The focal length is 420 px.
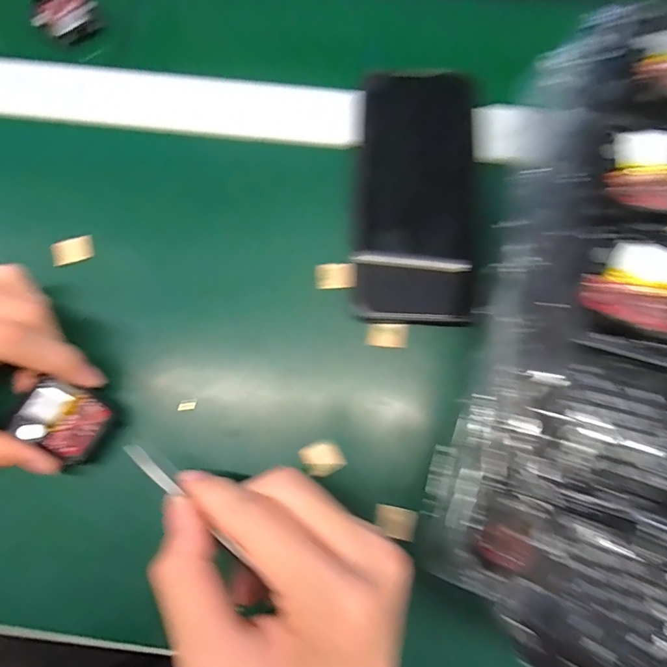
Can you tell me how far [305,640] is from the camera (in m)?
0.144

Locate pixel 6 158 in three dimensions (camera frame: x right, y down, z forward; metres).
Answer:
(-0.222, -0.119, 0.283)

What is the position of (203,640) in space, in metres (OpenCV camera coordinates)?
(-0.048, 0.113, 0.153)

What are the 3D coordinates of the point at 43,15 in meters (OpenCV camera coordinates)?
(-0.200, -0.220, 0.288)

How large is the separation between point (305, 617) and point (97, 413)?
0.496ft

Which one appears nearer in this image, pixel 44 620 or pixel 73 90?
pixel 44 620

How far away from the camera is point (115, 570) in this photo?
0.229m

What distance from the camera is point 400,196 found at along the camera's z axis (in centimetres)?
24.6

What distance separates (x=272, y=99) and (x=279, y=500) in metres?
0.245

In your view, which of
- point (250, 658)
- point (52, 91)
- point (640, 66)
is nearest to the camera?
point (250, 658)

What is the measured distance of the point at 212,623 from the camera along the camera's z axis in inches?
6.12

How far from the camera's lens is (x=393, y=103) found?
257 millimetres

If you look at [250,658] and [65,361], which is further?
[65,361]

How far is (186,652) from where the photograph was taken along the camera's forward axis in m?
0.151

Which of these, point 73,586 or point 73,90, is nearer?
point 73,586

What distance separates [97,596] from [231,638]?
11.7 cm

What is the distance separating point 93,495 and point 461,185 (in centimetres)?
27.6

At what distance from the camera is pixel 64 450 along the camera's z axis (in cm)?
22.0

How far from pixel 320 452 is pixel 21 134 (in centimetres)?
28.5

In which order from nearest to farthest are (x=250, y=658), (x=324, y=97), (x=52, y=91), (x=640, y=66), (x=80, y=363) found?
1. (x=250, y=658)
2. (x=640, y=66)
3. (x=80, y=363)
4. (x=324, y=97)
5. (x=52, y=91)

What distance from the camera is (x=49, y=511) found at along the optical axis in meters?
0.224

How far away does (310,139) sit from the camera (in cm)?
27.2
